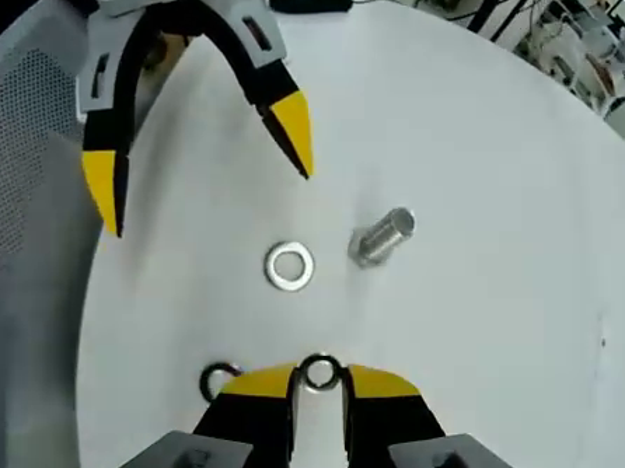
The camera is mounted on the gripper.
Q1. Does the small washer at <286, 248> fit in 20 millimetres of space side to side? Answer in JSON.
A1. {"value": false}

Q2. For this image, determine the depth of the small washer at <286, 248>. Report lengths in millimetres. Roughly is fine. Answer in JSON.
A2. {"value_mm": 216}

